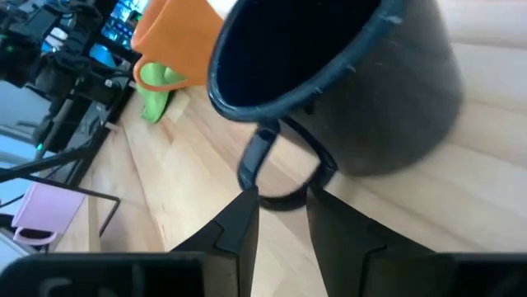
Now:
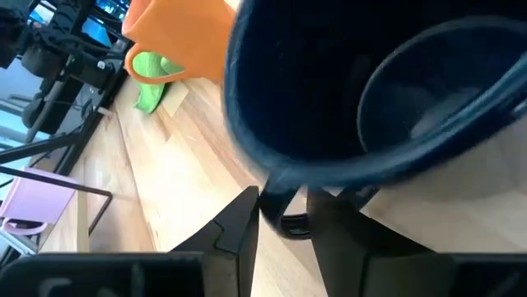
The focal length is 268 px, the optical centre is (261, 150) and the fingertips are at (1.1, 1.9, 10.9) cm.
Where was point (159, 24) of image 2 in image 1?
[164, 36]
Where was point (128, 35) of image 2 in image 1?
[137, 48]
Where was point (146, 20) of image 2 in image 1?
[153, 33]
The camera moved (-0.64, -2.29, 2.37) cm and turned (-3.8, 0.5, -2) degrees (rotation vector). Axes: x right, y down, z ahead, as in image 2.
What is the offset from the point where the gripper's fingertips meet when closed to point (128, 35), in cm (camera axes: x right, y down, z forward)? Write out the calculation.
In image 1: (137, 48)
Lens distortion: small
Without the rotation = (137, 48) rotated by (3.8, -0.5, 2) degrees = (135, 22)
Parallax in y = 22 - 35 = -13 px
Pixels from centre = 22 - 150 = -128 px
Depth = (focal length * move down - pixels from centre * move ahead) / parallax = (268 * (-2.29) - (-128) * 2.37) / (-13) = (-613.72 - (-303.36)) / (-13) = -310.36 / (-13) = 23.9 cm
Right of the camera = (x - centre x) * depth / focal length = (128 - 261) * 23.9 / 268 = -11.9 cm
Down from the camera = (y - centre y) * depth / focal length = (35 - 150) * 23.9 / 268 = -10.3 cm
Offset = (right, down, depth) - fingertips = (-11.9, -10.3, 23.9) - (1.1, 1.9, 10.9) = (-13.0, -12.2, 13.0) cm
If I closed now, would that point be between the fingertips? no
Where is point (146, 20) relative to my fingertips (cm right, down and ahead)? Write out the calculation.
In image 1: (153, 33)
Lens distortion: small
Without the rotation = (153, 33) rotated by (3.8, -0.5, 2) degrees = (151, 7)
Parallax in y = 7 - 20 = -13 px
Pixels from centre = 7 - 150 = -143 px
Depth = (focal length * move down - pixels from centre * move ahead) / parallax = (268 * (-2.29) - (-143) * 2.37) / (-13) = (-613.72 - (-338.91)) / (-13) = -274.81 / (-13) = 21.1 cm
Right of the camera ~ -9.2 cm
Down from the camera ~ -10.4 cm
Offset = (right, down, depth) - fingertips = (-9.2, -10.4, 21.1) - (1.1, 1.9, 10.9) = (-10.3, -12.3, 10.2) cm
If I closed now, would that point be between the fingertips? no
